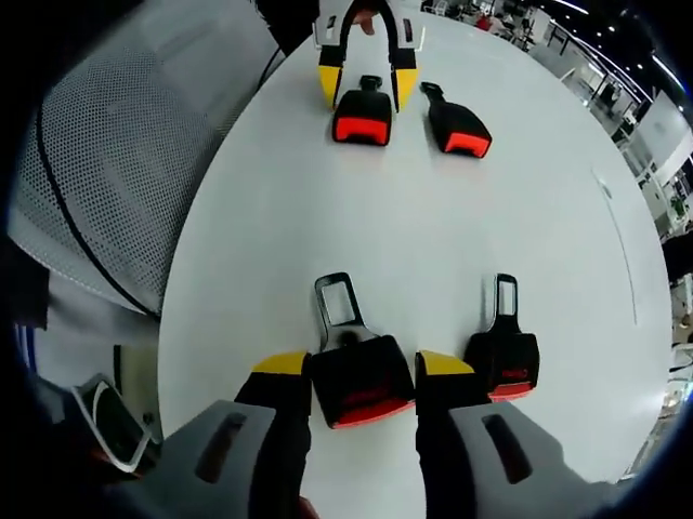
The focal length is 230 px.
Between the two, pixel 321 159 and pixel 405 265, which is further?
pixel 321 159

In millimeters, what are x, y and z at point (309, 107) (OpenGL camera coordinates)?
(-55, 181, -232)

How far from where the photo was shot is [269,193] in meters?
0.179

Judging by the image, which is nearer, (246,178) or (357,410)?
(357,410)

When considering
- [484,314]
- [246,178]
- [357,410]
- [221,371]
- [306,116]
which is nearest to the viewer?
[357,410]

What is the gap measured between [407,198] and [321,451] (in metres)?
0.203

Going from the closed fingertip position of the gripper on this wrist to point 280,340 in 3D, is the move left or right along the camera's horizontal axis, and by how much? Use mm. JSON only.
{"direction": "left", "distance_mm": 52}

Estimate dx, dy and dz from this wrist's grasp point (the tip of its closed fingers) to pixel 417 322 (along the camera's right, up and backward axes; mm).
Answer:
(39, 17, -21)

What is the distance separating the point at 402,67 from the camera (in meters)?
0.168

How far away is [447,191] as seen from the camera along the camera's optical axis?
0.628 feet

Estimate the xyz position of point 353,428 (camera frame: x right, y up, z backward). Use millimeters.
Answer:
(0, -110, -117)

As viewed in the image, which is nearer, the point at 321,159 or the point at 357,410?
the point at 357,410

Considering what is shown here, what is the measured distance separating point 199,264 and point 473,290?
0.703 feet

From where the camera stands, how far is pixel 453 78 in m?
0.313

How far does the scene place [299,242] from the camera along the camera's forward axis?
164mm

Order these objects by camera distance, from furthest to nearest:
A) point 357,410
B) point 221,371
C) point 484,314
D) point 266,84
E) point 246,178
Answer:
1. point 266,84
2. point 246,178
3. point 484,314
4. point 221,371
5. point 357,410

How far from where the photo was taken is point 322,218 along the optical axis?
0.172m

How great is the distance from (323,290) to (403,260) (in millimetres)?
61

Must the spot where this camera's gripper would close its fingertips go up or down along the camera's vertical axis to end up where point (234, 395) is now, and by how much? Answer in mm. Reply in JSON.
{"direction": "down", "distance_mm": 32}

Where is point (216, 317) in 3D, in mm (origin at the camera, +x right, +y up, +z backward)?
(-98, -43, -138)

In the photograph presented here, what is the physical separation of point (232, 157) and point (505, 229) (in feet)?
0.911

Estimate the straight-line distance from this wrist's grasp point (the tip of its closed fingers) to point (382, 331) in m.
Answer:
0.027

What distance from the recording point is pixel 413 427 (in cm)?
11.8

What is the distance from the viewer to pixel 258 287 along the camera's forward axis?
0.149 meters

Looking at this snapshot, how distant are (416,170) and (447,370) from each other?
0.174 meters

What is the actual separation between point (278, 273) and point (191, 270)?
7.7 cm

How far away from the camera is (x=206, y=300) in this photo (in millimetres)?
142
